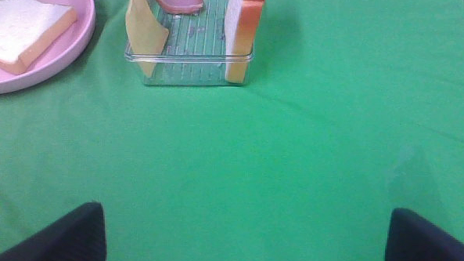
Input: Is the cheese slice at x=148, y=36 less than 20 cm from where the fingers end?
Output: no
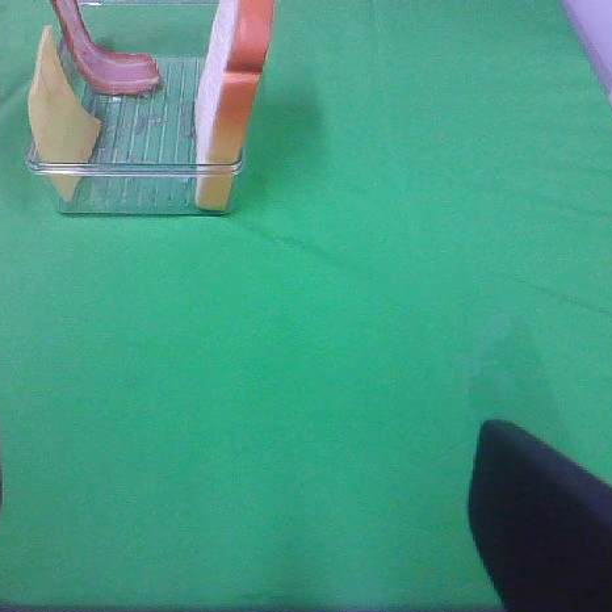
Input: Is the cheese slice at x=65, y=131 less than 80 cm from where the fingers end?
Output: yes
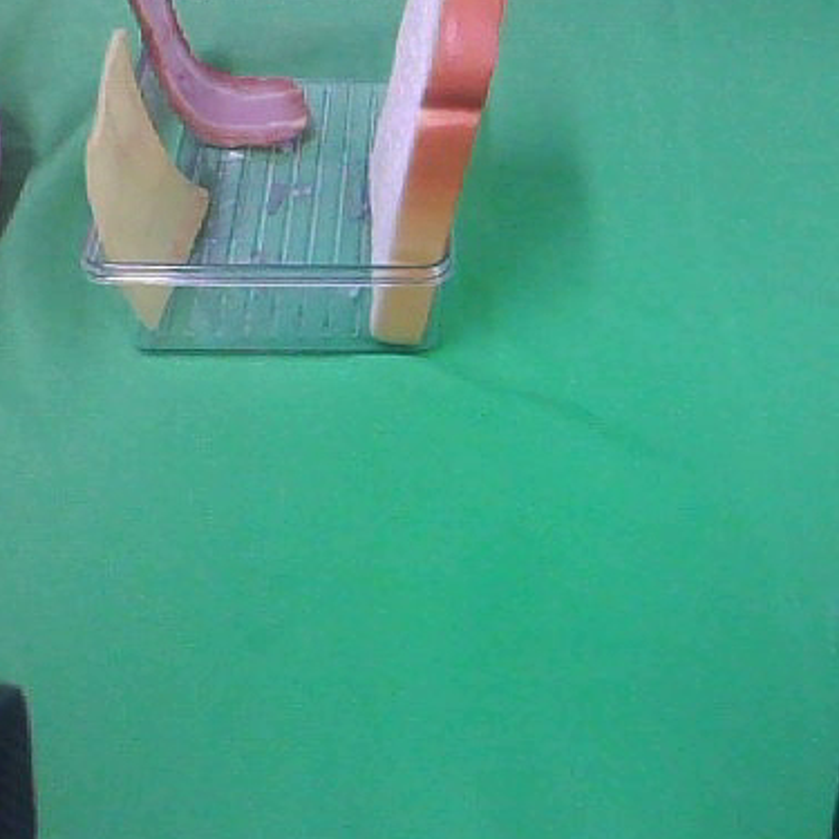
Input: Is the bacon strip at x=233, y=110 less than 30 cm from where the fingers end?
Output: no
